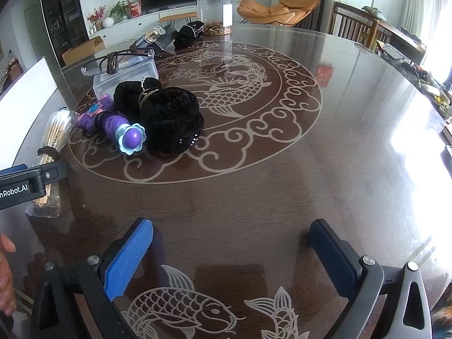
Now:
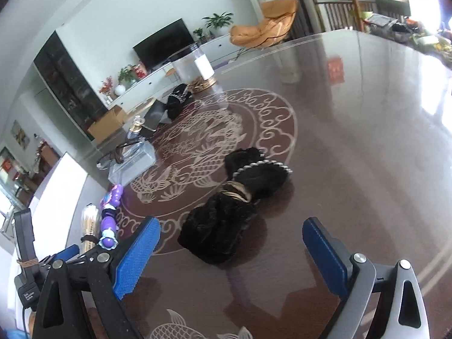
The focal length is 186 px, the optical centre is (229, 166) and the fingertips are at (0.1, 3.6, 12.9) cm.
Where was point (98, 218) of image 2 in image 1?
[69, 128]
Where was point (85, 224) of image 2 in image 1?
[49, 131]
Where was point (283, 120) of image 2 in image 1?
[309, 86]
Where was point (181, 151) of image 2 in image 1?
[190, 76]
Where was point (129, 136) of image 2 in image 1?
[138, 45]
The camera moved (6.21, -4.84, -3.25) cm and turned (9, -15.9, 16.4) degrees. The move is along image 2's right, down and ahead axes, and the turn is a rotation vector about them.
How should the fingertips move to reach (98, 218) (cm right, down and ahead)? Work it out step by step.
Match in image 1: (69, 128)
Lens distortion: too large to triangulate
Depth by eye: about 23.8 cm
Right of the camera: about -21.3 cm
Down from the camera: about 8.5 cm
Offset = (right, down, depth) - fingertips = (-21.3, 8.5, 23.8) - (0.1, 3.6, 12.9) = (-21.4, 4.9, 10.9) cm
Is that point where the fingertips would close? no
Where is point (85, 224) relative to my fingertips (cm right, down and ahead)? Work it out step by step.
Match in image 1: (49, 131)
Lens distortion: too large to triangulate
Depth by eye: about 21.3 cm
Right of the camera: about -22.6 cm
Down from the camera: about 9.1 cm
Offset = (right, down, depth) - fingertips = (-22.6, 9.1, 21.3) - (0.1, 3.6, 12.9) = (-22.7, 5.5, 8.4) cm
Is that point where the fingertips would close? no
